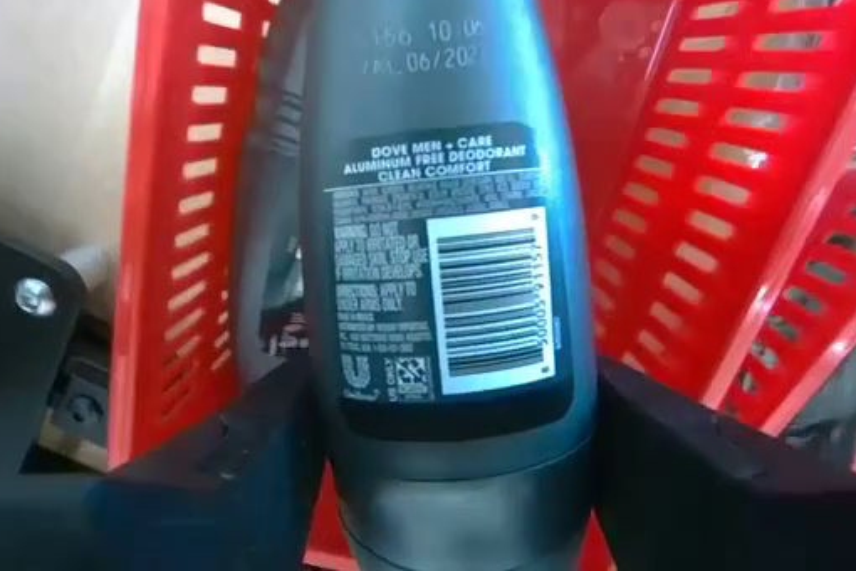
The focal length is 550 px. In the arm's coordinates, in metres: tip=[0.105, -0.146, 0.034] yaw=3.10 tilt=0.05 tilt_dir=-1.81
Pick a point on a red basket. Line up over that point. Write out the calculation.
Red basket: at (725, 61)
Going straight down, the gripper lands at: (456, 368)
Gap right in the image ≈ 0.057 m
Gap up in the image ≈ 0.059 m
Image right, in the arm's axes = (cos(yaw), sin(yaw)) = (cos(3.10), sin(3.10)) = (-0.999, 0.042)
Image up, in the arm's axes = (-sin(yaw), cos(yaw)) = (-0.042, -0.999)
Move = gap right × image right + gap up × image up = 0.057 × (-0.999, 0.042) + 0.059 × (-0.042, -0.999) = (-0.059, -0.057) m
Goal = tip + move = (0.105, -0.146) + (-0.059, -0.057) = (0.046, -0.203) m
Length of the move = √((-0.059)² + (-0.057)²) = 0.082 m
Lined up to begin with (within 0.02 m)? 0.082 ≥ 0.02, so no
